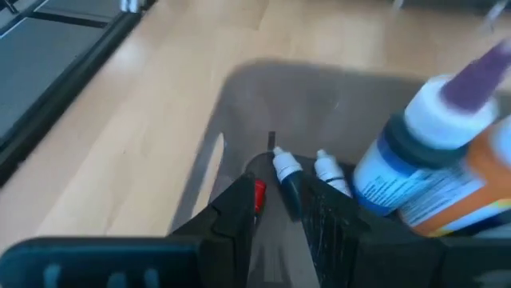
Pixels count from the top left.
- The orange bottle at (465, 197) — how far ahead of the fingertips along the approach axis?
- Approx. 7 mm.
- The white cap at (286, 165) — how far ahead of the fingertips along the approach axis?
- Approx. 58 mm.
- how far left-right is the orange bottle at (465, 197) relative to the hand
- Right by 88 mm.
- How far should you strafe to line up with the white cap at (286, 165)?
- Right by 10 mm.
